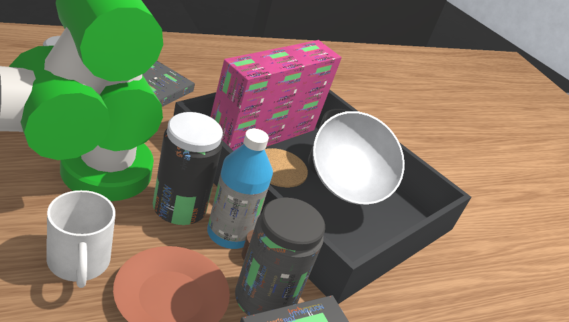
Measured in 3D, the distance from the jar at 187,168 to the bottle at 241,191 is 77 mm.
Seen from the camera, the mug at 76,247 lies at a depth of 685 mm.
The estimated depth of the bowl at 358,157 from the camera is 941 mm.
The camera sees point 359,166 at a depth of 937 mm.
Relative to the camera, point 17,135 is deeper than the jar at 187,168 by 130 mm.
The bottle at 241,191 lies at roughly 765 mm from the camera.
The 3D distance between point 186,155 and the bowl at 358,157 comes to 306 mm.
